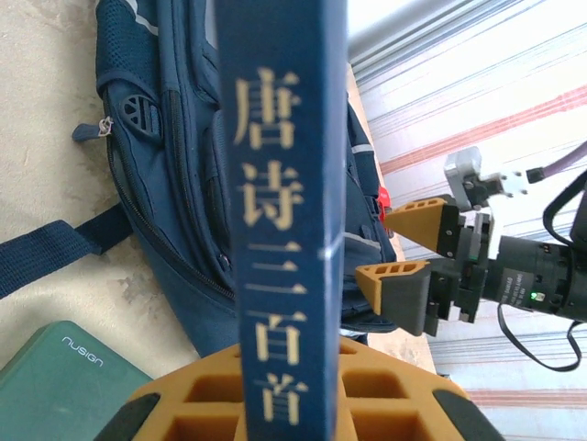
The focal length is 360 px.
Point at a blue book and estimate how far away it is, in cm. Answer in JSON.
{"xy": [282, 50], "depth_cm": 4.1}
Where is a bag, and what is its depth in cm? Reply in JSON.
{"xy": [158, 86], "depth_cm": 27.7}
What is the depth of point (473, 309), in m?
0.28
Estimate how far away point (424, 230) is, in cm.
37.0
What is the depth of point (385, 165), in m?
0.83
